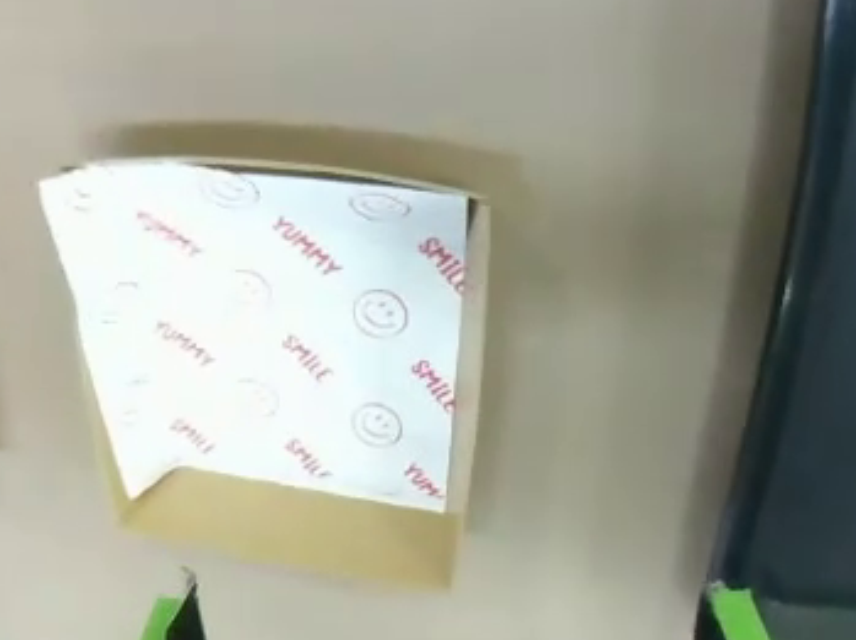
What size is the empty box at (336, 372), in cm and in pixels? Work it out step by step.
Physical size ≈ 13.2 cm
Endpoints: (83, 356), (479, 382)
Apparent size = √((479 − 83)² + (382 − 356)²) = 397 px
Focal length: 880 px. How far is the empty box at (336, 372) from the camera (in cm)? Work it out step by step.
Distance from the camera = focal length × physical size ÷ apparent size = 880 × 13.2 ÷ 397 = 29.3 cm
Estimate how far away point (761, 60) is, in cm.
22.3
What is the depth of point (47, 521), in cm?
36.6
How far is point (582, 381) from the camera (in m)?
0.28
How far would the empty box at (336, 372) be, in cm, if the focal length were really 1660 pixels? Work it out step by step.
Distance from the camera = focal length × physical size ÷ apparent size = 1660 × 13.2 ÷ 397 = 55.2 cm
